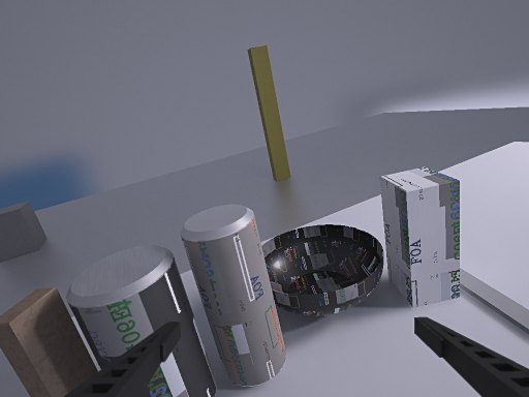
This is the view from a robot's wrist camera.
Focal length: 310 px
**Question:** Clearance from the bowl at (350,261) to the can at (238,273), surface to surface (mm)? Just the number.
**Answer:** 7

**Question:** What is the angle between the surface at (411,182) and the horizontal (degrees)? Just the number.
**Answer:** 0

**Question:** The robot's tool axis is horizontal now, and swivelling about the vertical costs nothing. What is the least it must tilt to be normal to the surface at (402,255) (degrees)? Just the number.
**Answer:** 0

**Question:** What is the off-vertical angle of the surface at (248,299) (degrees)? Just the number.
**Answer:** 0

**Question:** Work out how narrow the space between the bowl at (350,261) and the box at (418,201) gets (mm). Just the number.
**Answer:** 9

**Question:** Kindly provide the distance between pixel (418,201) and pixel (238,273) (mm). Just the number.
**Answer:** 155

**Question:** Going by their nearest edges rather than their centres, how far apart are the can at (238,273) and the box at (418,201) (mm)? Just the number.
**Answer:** 121

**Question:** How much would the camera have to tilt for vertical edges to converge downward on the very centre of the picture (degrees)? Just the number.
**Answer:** 71

